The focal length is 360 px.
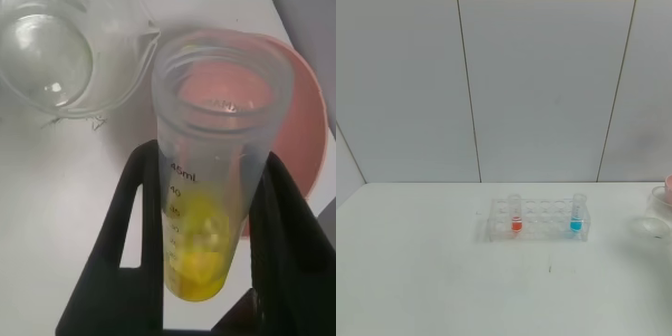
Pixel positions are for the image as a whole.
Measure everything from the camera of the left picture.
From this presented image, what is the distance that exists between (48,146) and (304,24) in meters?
0.253

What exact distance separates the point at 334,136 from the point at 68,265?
1.017 feet

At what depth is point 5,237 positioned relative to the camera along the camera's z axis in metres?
0.268

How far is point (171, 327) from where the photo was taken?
34.1 cm

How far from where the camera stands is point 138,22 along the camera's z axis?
0.291 m

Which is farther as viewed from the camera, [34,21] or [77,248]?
[77,248]

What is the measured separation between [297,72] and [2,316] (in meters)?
0.297

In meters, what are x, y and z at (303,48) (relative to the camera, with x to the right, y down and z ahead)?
(0.133, -0.117, 0.354)

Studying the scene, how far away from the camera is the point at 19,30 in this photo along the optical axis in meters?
0.254

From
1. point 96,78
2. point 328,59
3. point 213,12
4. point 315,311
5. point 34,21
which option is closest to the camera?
point 315,311

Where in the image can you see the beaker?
(59,39)

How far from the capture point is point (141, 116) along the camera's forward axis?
0.300 meters

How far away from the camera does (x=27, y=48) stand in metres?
0.257

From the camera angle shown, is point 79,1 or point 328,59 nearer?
point 79,1

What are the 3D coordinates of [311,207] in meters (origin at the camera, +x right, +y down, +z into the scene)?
(0.162, 0.044, 0.403)

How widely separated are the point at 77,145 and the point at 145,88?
7.2 centimetres

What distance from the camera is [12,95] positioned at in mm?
258

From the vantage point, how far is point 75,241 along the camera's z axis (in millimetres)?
291
